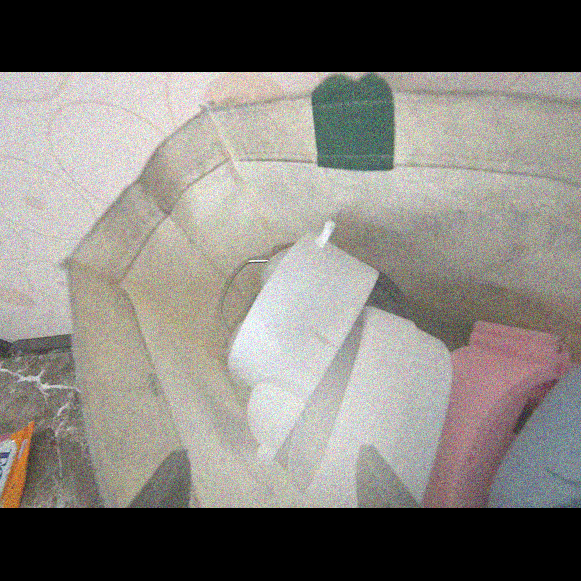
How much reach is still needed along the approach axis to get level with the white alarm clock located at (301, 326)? 6 centimetres
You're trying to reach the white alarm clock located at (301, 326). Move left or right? Right
